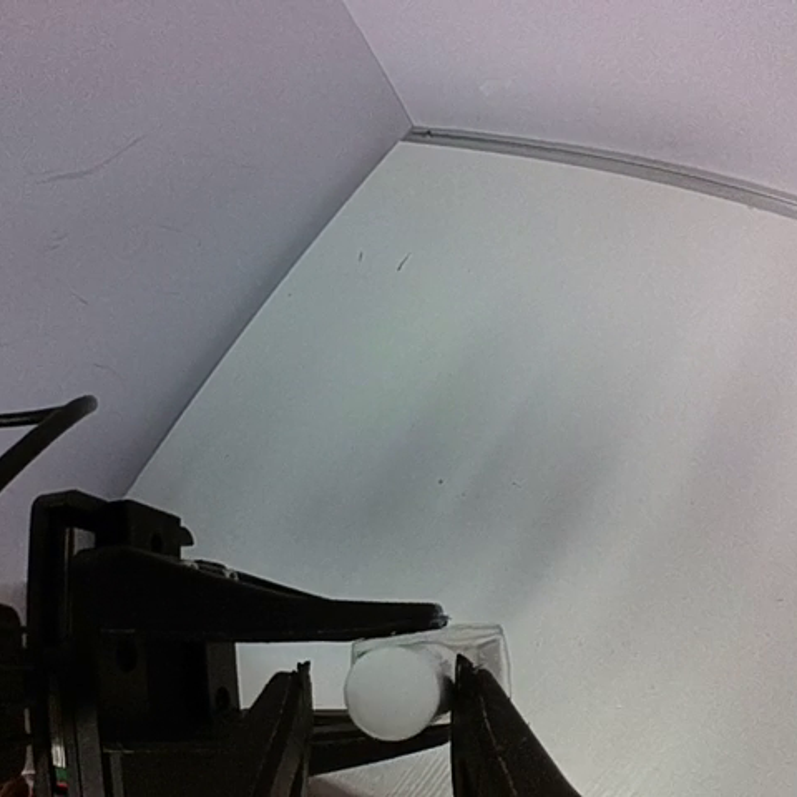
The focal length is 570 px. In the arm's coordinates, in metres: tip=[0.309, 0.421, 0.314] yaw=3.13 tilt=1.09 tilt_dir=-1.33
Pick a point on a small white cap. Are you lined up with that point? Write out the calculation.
Small white cap: at (397, 684)
Spot straight below the gripper: (402, 687)
Offset right in the image ≈ -0.001 m
Offset up in the image ≈ 0.000 m
Image right, in the arm's axes = (cos(yaw), sin(yaw)) = (cos(3.13), sin(3.13)) = (-1.000, 0.012)
Image up, in the arm's axes = (-sin(yaw), cos(yaw)) = (-0.012, -1.000)
Move = offset right · image right + offset up · image up = -0.001 · (-1.000, 0.012) + 0.000 · (-0.012, -1.000) = (0.001, 0.000) m
New position = tip + move = (0.309, 0.421) + (0.001, 0.000) = (0.310, 0.421) m
Length of the move = √(0.001² + 0.000²) = 0.001 m
Lined up (within 0.02 m)? 0.001 < 0.02, so yes
